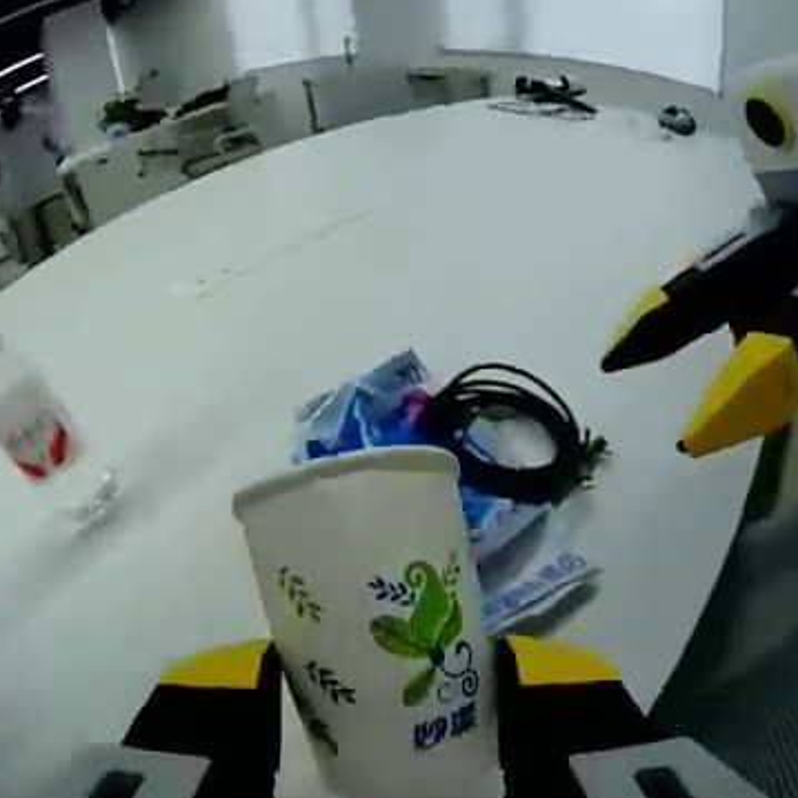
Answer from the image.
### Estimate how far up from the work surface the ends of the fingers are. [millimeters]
129 millimetres

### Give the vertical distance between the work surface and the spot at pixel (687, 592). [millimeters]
0 millimetres

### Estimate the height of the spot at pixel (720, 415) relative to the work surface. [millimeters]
161 millimetres

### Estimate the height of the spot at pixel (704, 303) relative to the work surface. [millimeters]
151 millimetres

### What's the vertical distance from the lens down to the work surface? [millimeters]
254 millimetres

